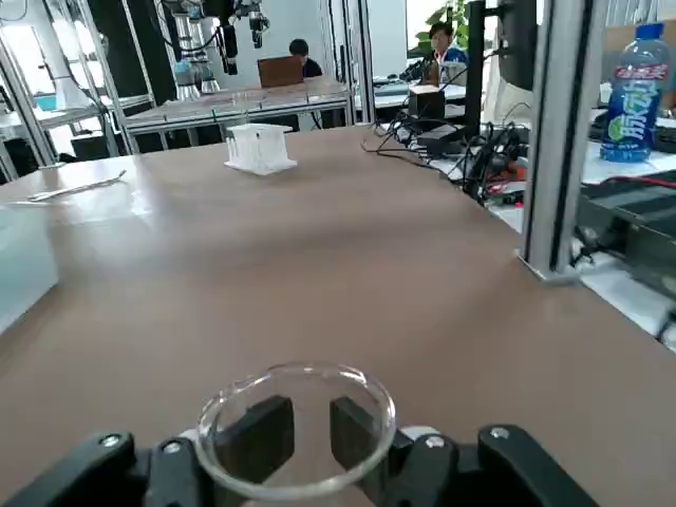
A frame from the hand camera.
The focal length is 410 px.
Question: what is distance of the spot at (537, 230) to the camera
Roughly is fine.
Answer: 17 inches

Question: Who is nearer to the camera, the spot at (158, 230) or the spot at (294, 237)?
Answer: The spot at (294, 237)

Question: Taking depth into account, what's the distance between the spot at (537, 230) and the spot at (242, 182)? Roughly is fine.
Answer: 27 inches

Question: Along the viewing direction, how far away is the spot at (259, 404)? Roughly is fine.
Answer: 5 inches

Question: How far from the camera would you say the spot at (640, 427) is? Roughly is fine.
Answer: 10 inches

